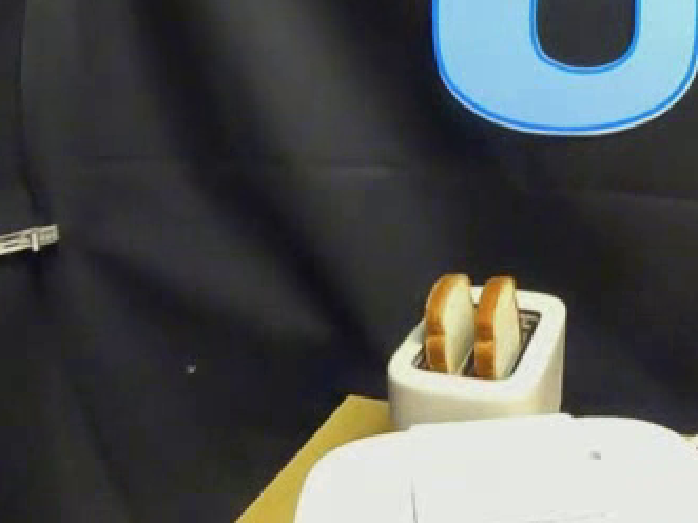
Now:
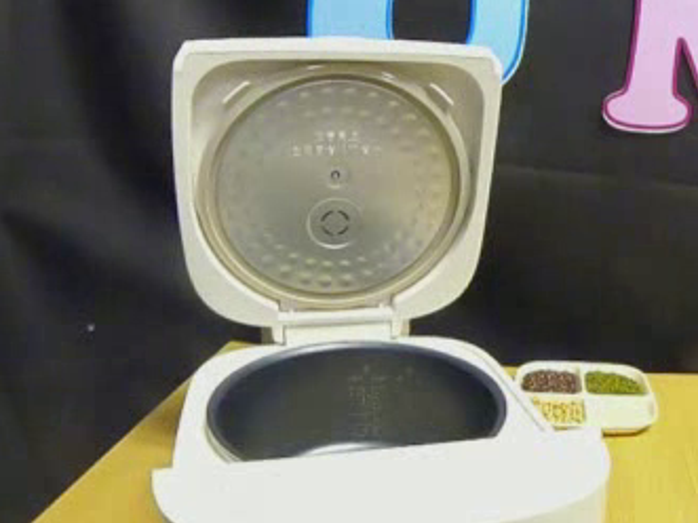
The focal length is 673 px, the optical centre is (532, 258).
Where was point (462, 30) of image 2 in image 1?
[625, 34]
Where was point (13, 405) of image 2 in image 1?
[107, 457]
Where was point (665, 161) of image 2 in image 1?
out of view
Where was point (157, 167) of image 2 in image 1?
[260, 196]
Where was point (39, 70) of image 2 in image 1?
[113, 87]
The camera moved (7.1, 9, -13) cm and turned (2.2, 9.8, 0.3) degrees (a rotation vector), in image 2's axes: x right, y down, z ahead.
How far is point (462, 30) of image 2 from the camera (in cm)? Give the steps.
In image 1: (625, 34)
Lens distortion: too large to triangulate
Depth by eye ≈ 77.6 cm
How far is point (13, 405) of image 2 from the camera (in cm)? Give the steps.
In image 1: (107, 457)
Lens distortion: too large to triangulate
Depth by eye ≈ 75.4 cm
